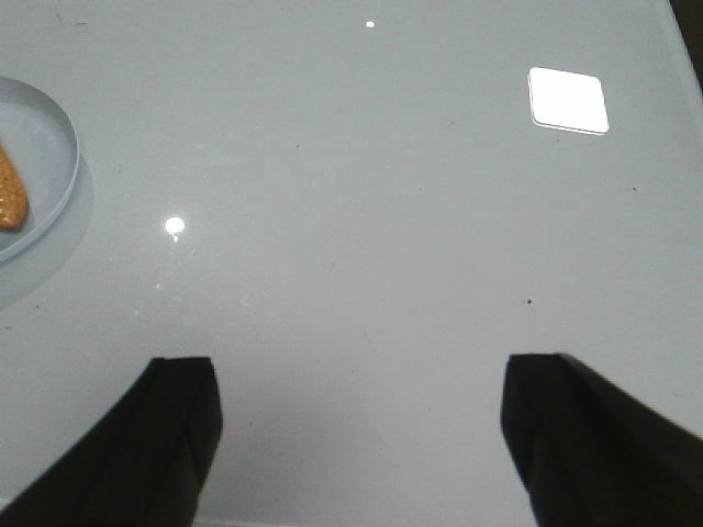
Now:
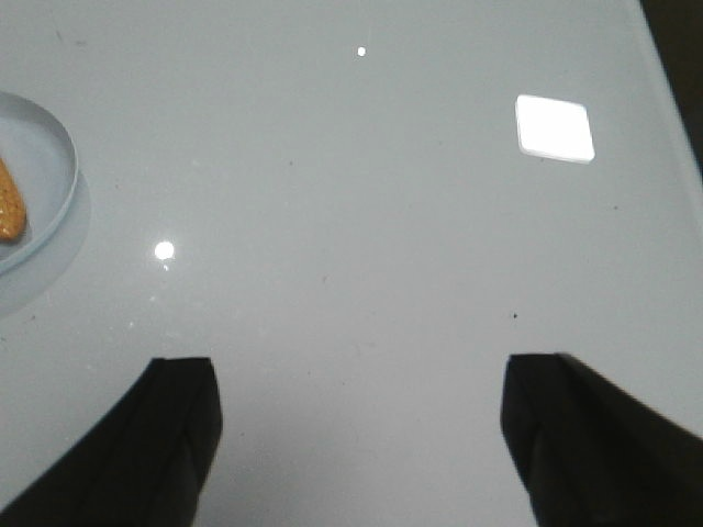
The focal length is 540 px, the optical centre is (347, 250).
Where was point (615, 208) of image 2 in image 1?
[632, 186]
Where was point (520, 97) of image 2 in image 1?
[532, 69]
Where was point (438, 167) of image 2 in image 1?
[448, 147]
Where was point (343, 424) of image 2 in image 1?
[352, 411]
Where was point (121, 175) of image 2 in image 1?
[123, 159]
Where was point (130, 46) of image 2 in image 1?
[130, 26]
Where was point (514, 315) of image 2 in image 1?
[528, 301]
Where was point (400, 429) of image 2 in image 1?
[410, 416]
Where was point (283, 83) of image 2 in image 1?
[288, 62]
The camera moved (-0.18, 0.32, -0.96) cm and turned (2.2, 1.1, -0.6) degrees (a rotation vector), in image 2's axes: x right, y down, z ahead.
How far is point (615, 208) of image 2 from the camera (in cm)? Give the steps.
Match in image 1: (632, 186)
Lens distortion: small
Without the rotation = (632, 186) rotated by (-2.2, -1.1, 0.6) degrees = (618, 210)
Parallax in x = 618 - 615 = 3 px, too small to triangulate
Depth ~ 49.5 cm
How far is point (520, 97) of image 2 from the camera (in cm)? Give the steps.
Match in image 1: (532, 69)
Lens distortion: small
Without the rotation = (532, 69) rotated by (-2.2, -1.1, 0.6) degrees = (520, 95)
Parallax in y = 95 - 97 = -2 px, too small to triangulate
Depth ~ 56.2 cm
